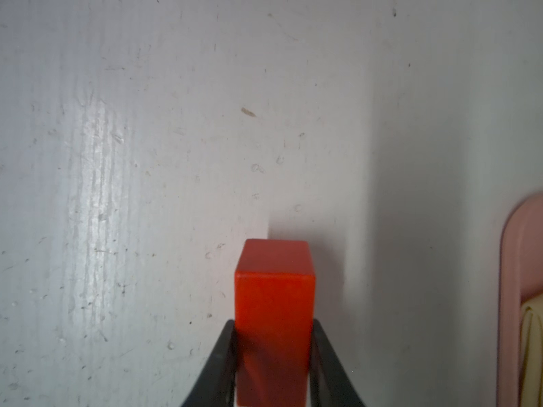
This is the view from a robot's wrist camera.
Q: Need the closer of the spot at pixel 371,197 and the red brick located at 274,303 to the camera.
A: red brick located at 274,303
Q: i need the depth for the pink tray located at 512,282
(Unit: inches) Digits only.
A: 5.6
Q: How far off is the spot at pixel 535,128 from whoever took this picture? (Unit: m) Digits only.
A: 0.151
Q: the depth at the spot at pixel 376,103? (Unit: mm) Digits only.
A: 135
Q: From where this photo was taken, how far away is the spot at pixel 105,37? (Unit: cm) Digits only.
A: 11.4
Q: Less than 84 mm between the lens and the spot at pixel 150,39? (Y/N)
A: N.
